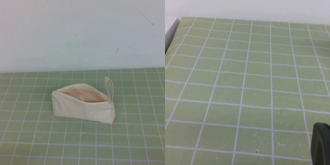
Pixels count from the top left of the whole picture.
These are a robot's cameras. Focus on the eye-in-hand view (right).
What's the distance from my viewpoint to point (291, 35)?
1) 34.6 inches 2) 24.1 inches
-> 2) 24.1 inches
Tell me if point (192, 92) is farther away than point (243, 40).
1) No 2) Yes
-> 1) No
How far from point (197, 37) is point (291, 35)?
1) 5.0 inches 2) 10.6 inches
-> 2) 10.6 inches
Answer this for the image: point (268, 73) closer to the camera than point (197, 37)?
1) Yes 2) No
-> 1) Yes
